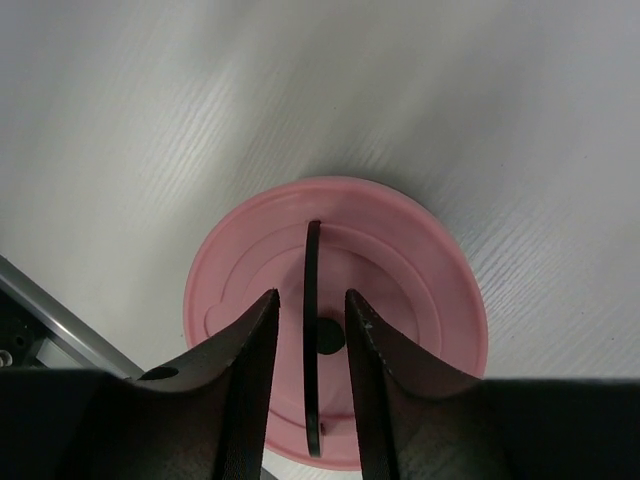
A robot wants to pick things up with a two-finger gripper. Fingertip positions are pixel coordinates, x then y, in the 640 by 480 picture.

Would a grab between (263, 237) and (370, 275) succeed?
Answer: Yes

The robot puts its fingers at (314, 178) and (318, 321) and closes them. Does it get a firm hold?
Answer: No

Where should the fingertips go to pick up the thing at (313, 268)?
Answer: [[281, 254], [354, 253]]

